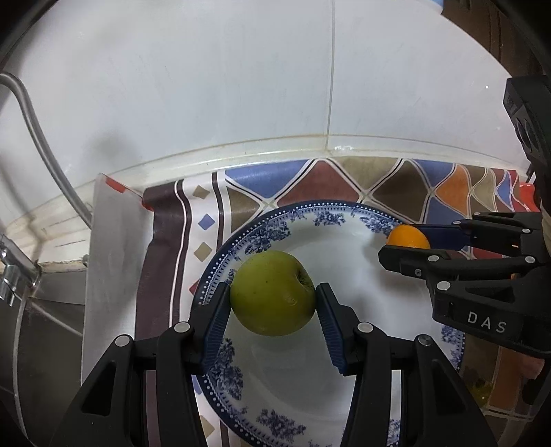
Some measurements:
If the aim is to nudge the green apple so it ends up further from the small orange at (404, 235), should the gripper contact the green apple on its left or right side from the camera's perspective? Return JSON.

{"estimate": "right"}

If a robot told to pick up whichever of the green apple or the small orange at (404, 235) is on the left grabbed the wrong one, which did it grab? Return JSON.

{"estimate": "the small orange"}

